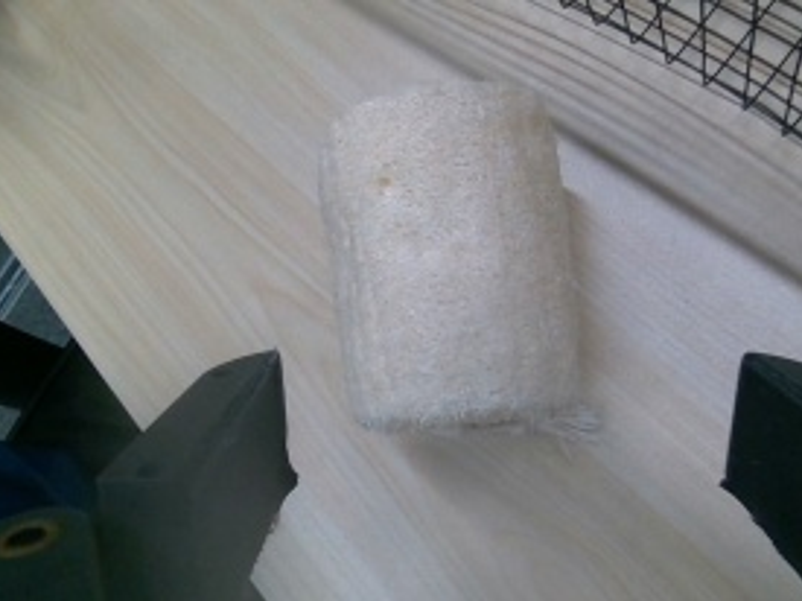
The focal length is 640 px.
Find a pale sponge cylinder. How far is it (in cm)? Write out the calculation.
Position in the image: (441, 188)
Opposite edges: (434, 88), (464, 428)
Span in pixels = sqrt((464 - 434)^2 + (428 - 88)^2) = 341 px
True span: about 7.8 cm
Distance = focal length * true span / span in pixels = 640 * 7.8 / 341 = 14.6 cm
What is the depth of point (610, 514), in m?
0.18
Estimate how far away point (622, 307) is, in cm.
18.3
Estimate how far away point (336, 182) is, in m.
0.15
